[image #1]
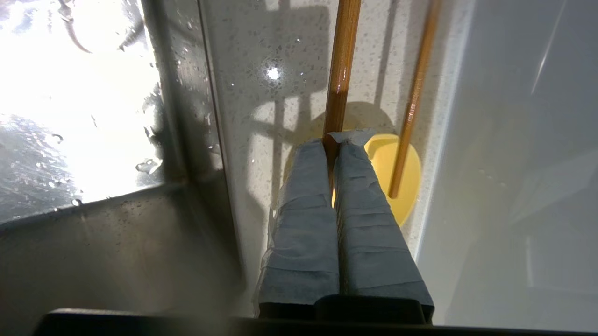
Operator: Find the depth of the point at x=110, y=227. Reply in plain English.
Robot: Depth: 37.6 centimetres.
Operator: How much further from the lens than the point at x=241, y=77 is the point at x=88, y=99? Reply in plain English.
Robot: 14.8 centimetres farther.
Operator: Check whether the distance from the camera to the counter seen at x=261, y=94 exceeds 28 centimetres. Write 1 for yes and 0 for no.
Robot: 0
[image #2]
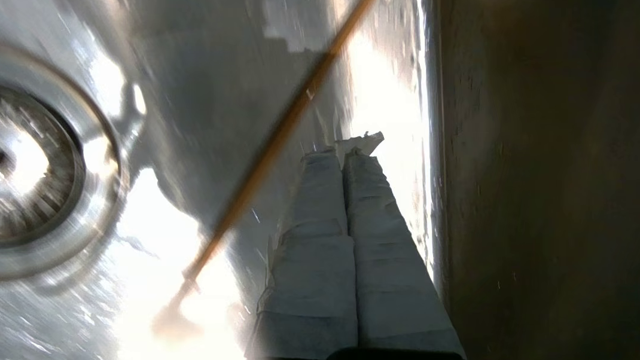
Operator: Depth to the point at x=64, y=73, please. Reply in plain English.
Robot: 18.4 centimetres or so.
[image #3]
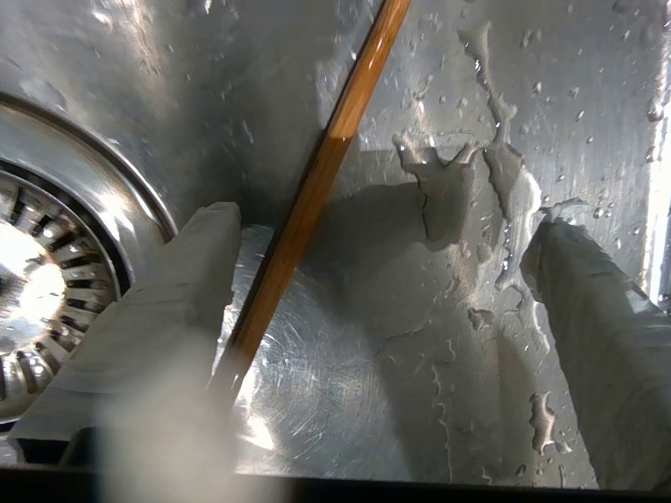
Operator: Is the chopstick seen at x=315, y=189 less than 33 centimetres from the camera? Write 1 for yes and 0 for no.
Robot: 1
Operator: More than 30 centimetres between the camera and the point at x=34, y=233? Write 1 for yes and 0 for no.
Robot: 0
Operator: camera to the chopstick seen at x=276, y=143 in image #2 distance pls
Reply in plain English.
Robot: Looks like 22.3 centimetres.
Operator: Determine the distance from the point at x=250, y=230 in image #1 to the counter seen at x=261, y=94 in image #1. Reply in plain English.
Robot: roughly 11.9 centimetres
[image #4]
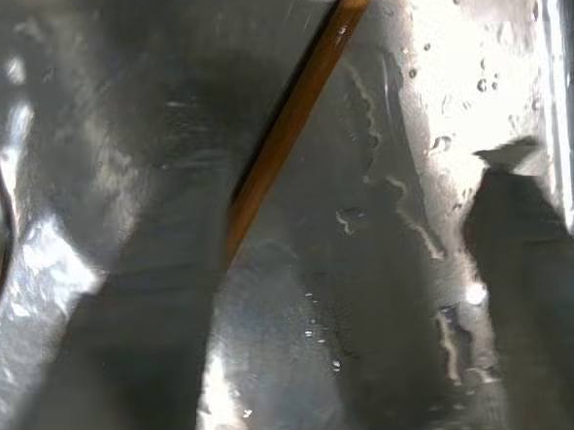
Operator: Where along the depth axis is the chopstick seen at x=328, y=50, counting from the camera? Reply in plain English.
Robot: Estimated at 19.2 centimetres.
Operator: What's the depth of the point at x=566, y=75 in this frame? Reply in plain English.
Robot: Around 20.1 centimetres.
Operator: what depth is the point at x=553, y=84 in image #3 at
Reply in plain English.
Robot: 15.3 centimetres.
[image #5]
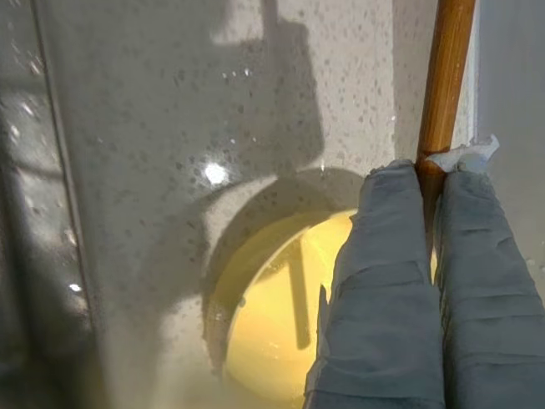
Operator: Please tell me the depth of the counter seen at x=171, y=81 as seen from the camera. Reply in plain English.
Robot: Maybe 22.8 centimetres.
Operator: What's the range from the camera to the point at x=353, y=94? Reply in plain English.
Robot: About 27.0 centimetres.
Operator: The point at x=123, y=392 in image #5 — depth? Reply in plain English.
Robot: Estimated at 25.5 centimetres.
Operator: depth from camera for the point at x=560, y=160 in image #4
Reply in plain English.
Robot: It's about 21.2 centimetres away.
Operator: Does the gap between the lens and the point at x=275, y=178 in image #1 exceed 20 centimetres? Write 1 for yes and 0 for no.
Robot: 1
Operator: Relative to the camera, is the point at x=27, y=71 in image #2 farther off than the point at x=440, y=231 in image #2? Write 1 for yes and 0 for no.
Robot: 0
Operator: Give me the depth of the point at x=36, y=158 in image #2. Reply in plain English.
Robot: Approximately 19.0 centimetres.
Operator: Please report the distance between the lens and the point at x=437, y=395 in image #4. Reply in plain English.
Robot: The point at x=437, y=395 in image #4 sits about 23.3 centimetres away.
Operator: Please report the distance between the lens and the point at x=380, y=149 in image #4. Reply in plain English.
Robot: Around 20.4 centimetres.
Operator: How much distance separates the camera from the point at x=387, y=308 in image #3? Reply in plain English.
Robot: 16.3 centimetres, roughly.
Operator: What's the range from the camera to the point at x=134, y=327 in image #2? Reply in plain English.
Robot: Roughly 21.9 centimetres from the viewpoint.
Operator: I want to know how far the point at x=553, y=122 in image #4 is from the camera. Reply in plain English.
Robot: The point at x=553, y=122 in image #4 sits about 20.8 centimetres away.
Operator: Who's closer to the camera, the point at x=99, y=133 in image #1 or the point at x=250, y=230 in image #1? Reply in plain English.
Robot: That would be the point at x=250, y=230 in image #1.
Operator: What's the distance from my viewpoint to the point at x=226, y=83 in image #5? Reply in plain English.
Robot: About 23.8 centimetres.
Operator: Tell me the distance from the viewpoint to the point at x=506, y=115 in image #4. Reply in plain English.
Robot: It's 20.6 centimetres away.
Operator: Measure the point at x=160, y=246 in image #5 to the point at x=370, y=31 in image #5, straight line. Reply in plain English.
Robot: Straight line: 14.6 centimetres.
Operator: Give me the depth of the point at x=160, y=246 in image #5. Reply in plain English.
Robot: The depth is 24.0 centimetres.
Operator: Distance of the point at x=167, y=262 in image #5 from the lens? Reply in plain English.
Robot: About 24.3 centimetres.
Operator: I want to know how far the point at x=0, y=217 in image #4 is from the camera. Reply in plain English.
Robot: Approximately 18.7 centimetres.
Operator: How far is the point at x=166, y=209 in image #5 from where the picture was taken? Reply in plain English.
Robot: Maybe 23.7 centimetres.
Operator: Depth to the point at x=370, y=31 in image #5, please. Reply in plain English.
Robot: I'd estimate 26.8 centimetres.
